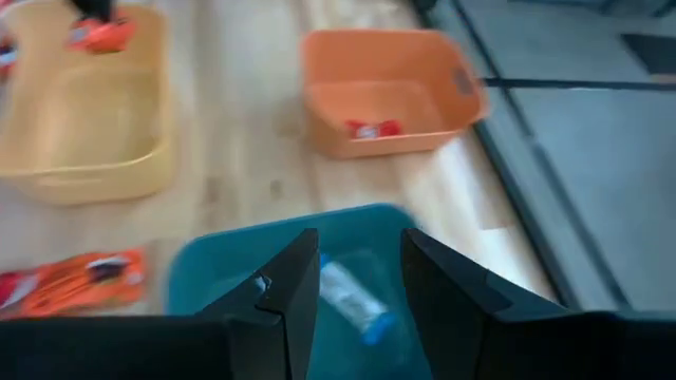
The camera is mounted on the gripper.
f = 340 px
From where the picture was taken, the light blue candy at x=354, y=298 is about 30.8cm away.
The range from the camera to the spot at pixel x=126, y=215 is 32.6cm.
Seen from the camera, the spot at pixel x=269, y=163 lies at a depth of 38.5cm.
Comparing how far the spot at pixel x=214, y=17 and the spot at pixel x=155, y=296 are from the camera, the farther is the spot at pixel x=214, y=17.
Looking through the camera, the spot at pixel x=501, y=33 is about 208.4cm away.
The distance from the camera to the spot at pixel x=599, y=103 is 192.9cm.
